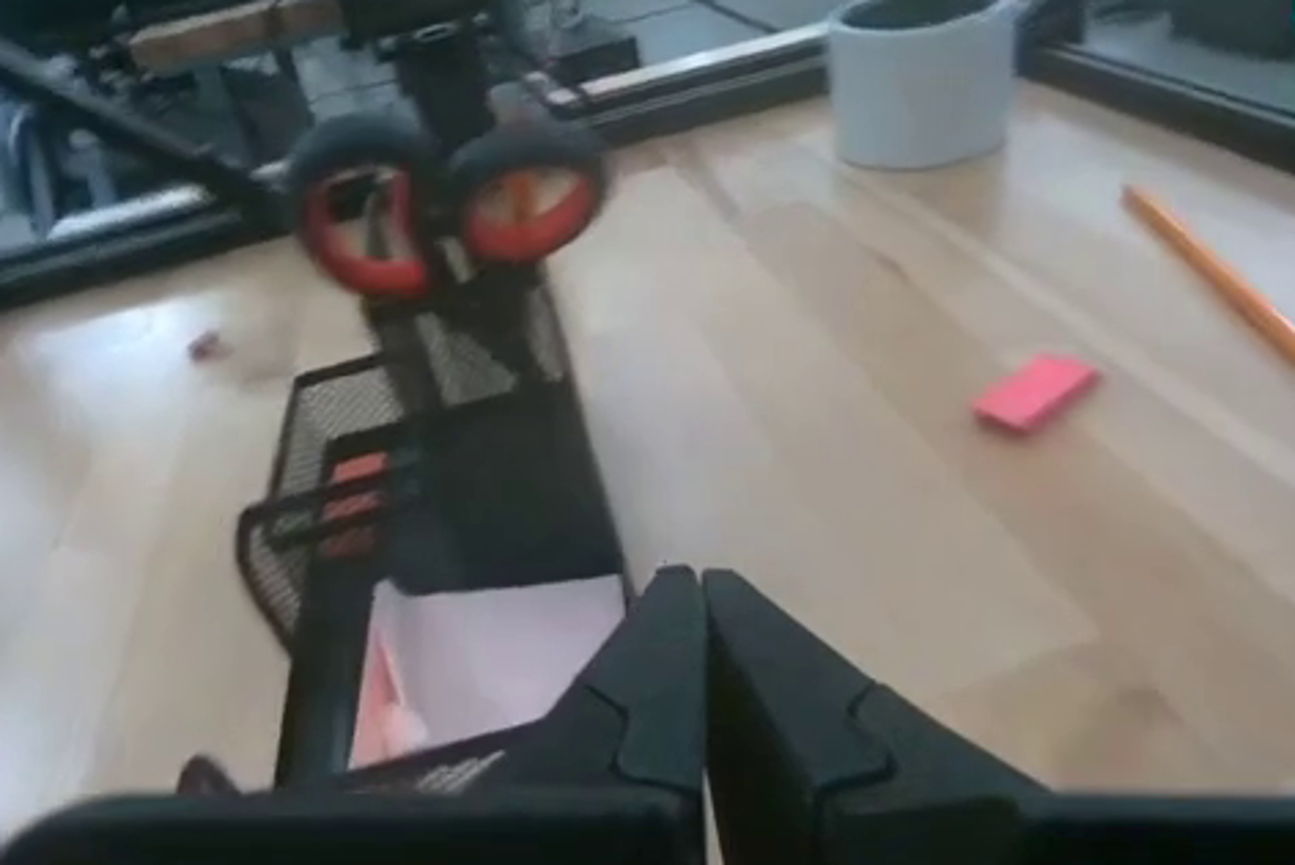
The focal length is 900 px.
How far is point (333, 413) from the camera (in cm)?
35.5
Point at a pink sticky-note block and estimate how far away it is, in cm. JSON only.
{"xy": [1027, 396], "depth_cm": 31.0}
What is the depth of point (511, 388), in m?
0.257
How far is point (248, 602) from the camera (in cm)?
30.7
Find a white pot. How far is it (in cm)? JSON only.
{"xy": [917, 78], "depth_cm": 46.5}
